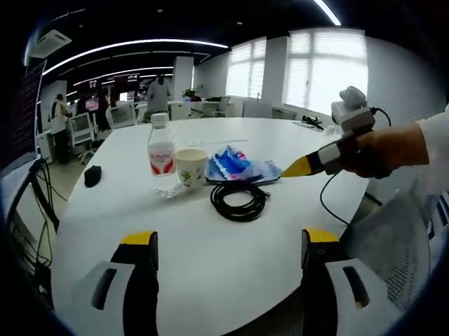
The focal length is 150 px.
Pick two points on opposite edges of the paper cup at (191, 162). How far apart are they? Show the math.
Actual size: about 9.1 cm
Endpoints: (191, 148), (191, 187)
Size in pixels = 187 - 148 = 39 px
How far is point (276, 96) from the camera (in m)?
2.901
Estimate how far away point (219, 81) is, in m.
4.797
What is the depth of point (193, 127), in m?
0.871
